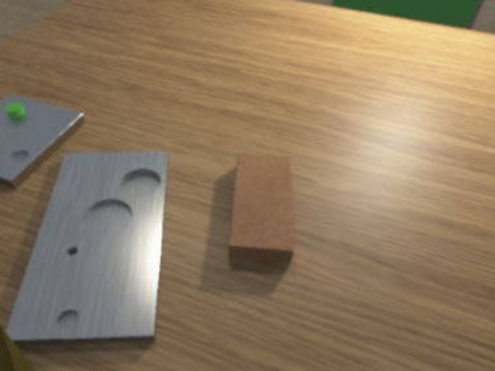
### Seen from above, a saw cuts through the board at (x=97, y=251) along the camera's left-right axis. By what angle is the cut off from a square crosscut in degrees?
8

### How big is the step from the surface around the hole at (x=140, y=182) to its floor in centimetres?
0.9

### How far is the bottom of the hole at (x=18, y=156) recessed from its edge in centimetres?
0.5

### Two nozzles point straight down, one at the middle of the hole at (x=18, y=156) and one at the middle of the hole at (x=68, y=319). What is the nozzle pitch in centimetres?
21.2

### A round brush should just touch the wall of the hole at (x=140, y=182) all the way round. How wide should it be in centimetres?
4.3

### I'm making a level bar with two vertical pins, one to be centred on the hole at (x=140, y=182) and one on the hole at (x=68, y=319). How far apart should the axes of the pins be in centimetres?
15.6

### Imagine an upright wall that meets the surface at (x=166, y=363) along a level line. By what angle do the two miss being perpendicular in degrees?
0

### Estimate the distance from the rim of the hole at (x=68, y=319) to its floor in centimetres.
0.5

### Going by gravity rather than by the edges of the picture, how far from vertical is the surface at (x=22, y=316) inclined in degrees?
90

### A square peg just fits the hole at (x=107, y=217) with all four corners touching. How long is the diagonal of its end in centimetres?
4.8

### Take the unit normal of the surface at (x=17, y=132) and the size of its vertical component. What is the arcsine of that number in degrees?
90

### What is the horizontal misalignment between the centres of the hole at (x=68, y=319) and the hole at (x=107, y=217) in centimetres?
10.5

